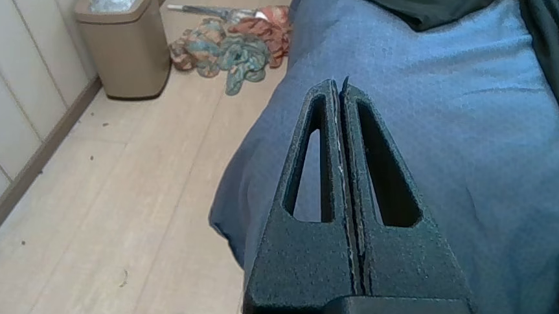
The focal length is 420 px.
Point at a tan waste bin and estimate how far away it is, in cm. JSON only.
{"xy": [122, 41], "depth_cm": 116.5}
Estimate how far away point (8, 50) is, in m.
1.00
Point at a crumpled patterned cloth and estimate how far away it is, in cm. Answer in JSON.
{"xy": [232, 48], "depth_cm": 139.5}
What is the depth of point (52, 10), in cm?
112.5
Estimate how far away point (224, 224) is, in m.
0.54
